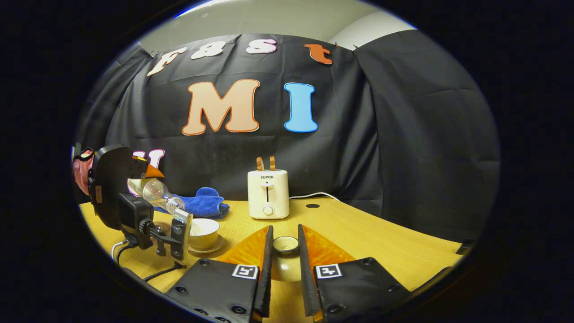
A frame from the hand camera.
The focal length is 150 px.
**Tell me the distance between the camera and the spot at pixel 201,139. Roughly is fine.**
About 63 cm.

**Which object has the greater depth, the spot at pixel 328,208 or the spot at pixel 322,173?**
The spot at pixel 322,173.

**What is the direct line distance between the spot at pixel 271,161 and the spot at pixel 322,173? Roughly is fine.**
About 30 cm.

